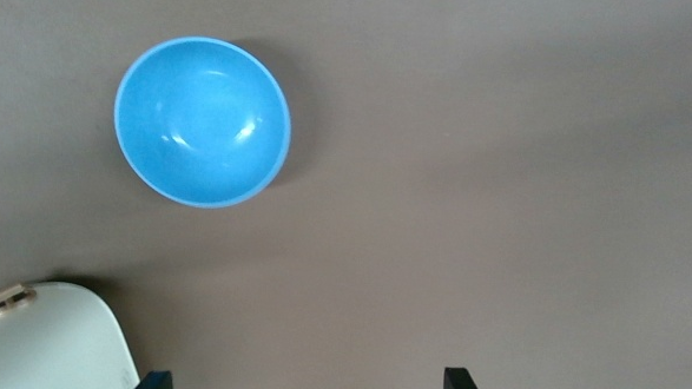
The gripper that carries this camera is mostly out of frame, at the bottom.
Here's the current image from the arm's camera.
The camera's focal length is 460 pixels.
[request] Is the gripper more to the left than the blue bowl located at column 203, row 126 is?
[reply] No.
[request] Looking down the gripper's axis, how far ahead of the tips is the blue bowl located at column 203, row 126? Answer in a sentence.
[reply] The fingertips would draw level with the blue bowl located at column 203, row 126 after a forward move of 25.1 centimeters.
